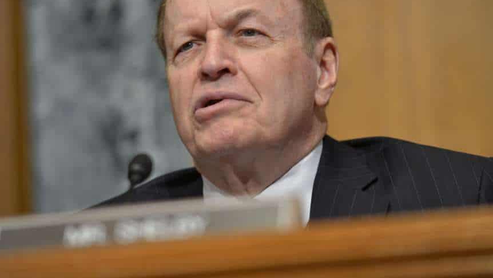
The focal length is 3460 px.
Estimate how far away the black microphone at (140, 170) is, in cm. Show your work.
Opposite edges: (139, 153), (139, 184)
Physical size across the line of sight ≈ 3.0 cm
Apparent size = 184 - 153 = 31 px
Depth = focal length × physical size / apparent size = 3460 × 3.0 / 31 = 334.8 cm
